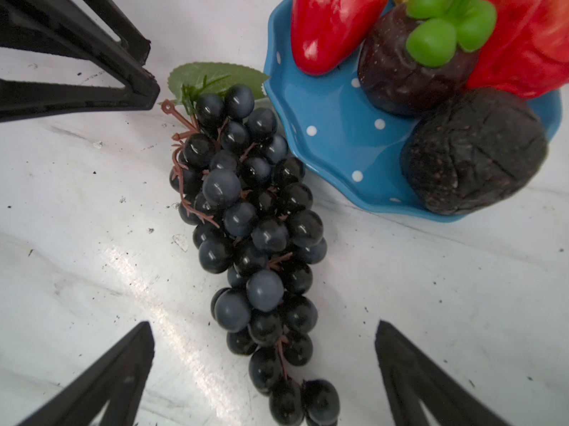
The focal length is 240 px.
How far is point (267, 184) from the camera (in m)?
0.143
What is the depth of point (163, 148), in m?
0.178
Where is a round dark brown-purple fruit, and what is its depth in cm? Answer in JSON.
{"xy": [474, 152], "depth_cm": 11.1}
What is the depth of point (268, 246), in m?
0.117
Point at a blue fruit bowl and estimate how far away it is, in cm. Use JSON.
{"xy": [346, 138], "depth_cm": 16.8}
